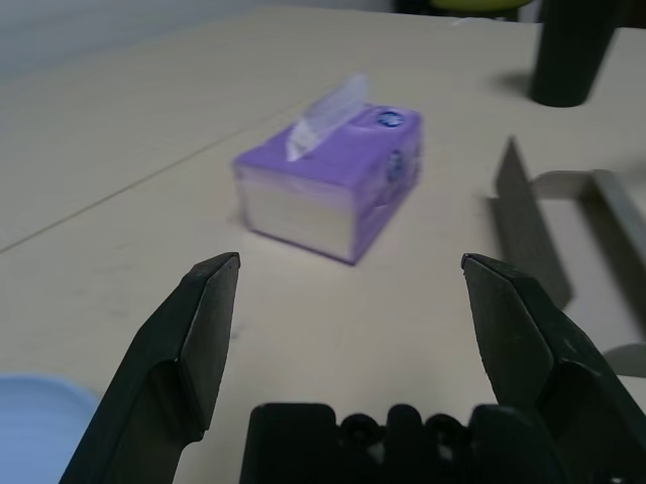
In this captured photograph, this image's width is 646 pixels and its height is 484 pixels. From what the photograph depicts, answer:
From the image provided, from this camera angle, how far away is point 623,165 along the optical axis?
338 millimetres

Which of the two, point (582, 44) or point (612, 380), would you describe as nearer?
point (612, 380)

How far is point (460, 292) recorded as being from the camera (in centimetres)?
24.9

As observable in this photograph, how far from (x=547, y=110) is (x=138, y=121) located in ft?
1.703

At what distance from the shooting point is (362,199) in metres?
0.256

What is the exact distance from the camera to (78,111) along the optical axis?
0.614 metres

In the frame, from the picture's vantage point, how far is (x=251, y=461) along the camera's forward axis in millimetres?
57

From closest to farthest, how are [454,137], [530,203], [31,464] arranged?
[31,464] → [530,203] → [454,137]

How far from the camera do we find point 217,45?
33.87 inches

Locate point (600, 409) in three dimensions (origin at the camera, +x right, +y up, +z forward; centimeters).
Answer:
(4.9, -3.0, 7.0)

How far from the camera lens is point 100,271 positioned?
0.999ft

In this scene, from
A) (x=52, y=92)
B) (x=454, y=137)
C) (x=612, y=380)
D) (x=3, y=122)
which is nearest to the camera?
(x=612, y=380)

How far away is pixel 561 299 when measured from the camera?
0.182 meters

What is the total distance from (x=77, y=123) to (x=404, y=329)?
1.891 ft

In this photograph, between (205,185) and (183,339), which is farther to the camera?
(205,185)

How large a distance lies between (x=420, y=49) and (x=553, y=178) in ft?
1.541

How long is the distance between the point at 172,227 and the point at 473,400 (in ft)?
0.874

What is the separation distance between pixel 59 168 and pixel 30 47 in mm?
638

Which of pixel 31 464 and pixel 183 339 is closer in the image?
pixel 183 339

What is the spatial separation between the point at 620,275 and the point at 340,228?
0.566ft

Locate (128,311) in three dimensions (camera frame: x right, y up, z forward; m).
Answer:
(-0.132, -0.046, 0.268)

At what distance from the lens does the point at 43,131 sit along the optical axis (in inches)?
22.16

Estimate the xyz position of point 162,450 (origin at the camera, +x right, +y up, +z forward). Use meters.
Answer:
(-0.031, -0.040, 0.077)
